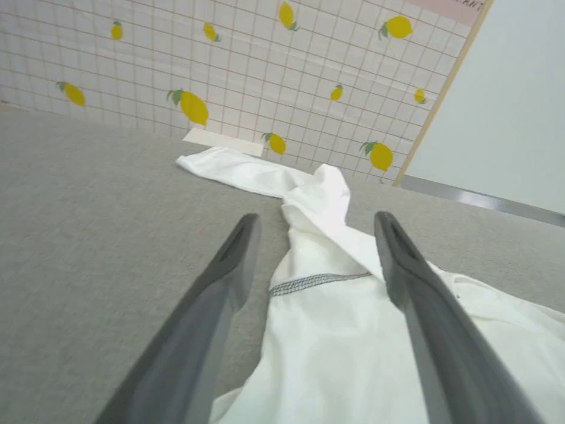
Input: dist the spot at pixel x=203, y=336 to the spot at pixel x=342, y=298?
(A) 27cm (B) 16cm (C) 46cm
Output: B
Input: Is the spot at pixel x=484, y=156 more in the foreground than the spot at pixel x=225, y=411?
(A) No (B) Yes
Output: A
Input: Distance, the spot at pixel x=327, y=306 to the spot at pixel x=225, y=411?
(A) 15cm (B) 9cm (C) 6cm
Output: B
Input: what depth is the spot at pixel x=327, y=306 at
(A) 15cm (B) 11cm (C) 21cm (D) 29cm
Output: C
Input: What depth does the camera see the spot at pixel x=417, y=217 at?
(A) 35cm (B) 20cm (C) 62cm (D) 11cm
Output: A
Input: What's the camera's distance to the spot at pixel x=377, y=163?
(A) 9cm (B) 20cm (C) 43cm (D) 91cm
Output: D
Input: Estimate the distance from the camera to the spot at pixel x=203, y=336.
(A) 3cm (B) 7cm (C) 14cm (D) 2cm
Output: B
